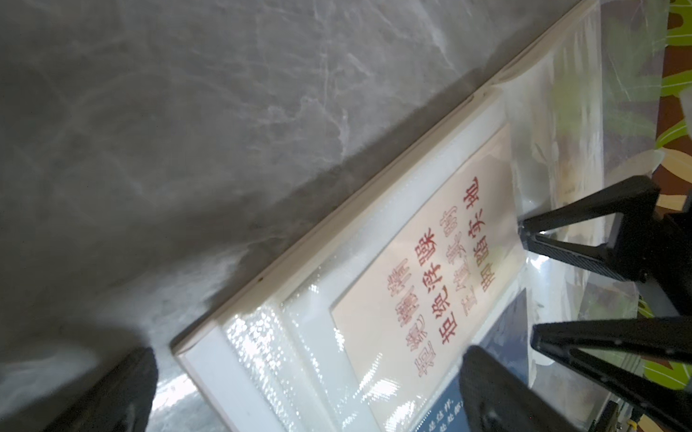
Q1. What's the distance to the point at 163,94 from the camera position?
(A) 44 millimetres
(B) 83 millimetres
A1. B

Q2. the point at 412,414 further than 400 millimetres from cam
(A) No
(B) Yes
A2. A

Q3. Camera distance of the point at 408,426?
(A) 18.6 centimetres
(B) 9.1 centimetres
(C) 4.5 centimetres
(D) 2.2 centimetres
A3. A

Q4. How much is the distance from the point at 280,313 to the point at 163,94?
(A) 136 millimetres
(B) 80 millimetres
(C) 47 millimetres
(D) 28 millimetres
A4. B

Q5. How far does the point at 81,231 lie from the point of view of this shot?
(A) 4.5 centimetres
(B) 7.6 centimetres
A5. B

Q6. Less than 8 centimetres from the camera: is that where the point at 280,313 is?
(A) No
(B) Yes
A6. A

